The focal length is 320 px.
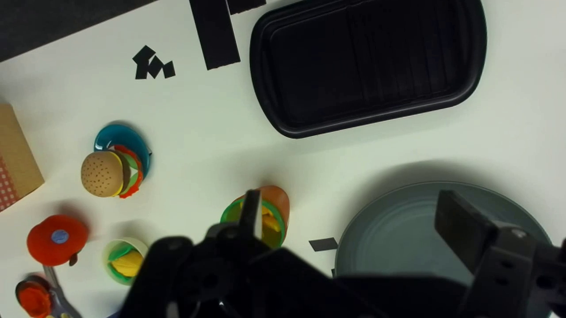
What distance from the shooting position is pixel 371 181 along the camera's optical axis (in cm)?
42.1

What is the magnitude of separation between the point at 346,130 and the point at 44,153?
0.496m

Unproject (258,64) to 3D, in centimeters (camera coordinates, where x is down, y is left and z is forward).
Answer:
(-11.7, 3.2, 39.3)

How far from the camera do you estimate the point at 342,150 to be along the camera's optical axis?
420mm

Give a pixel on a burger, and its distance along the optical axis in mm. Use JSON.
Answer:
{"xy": [103, 174], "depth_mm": 438}

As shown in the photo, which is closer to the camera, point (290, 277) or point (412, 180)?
point (290, 277)

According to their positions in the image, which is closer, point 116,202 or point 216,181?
point 216,181

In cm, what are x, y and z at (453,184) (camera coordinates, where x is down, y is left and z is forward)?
(2.7, -19.1, 36.8)

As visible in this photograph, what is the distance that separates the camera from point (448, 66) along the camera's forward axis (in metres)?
0.363

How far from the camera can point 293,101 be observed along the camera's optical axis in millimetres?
419

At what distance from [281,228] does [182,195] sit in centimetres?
20.4

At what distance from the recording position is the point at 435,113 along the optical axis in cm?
38.2

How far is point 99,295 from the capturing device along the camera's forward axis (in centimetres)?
59.5

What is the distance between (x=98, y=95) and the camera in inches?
19.25

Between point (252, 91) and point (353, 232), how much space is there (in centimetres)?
22.9

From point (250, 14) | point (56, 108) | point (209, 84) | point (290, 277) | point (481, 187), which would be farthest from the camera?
point (56, 108)

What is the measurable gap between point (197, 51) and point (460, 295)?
427 millimetres

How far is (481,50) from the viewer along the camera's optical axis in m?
0.336
